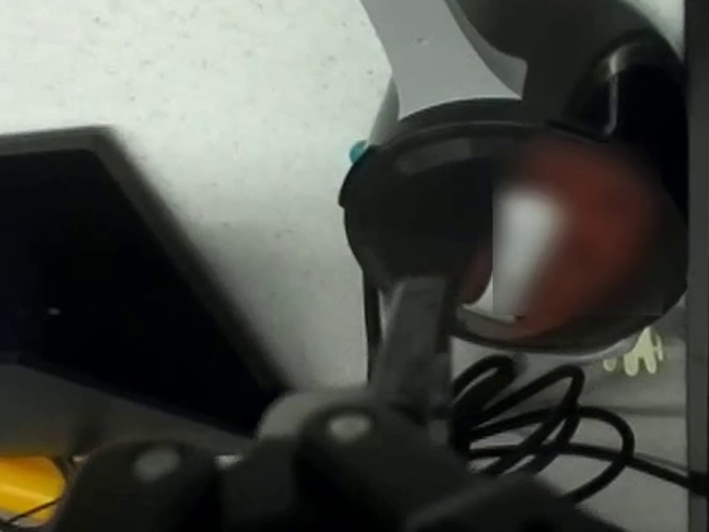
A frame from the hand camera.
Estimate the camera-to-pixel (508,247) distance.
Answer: roughly 33.4 cm
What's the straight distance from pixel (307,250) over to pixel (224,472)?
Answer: roughly 40.0 cm
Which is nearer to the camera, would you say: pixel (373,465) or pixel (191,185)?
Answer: pixel (373,465)
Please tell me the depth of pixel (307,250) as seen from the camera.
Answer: roughly 51.8 cm
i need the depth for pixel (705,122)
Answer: roughly 39.7 cm
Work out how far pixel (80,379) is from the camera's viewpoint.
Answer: roughly 46.6 cm
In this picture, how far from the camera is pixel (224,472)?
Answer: roughly 11.9 cm
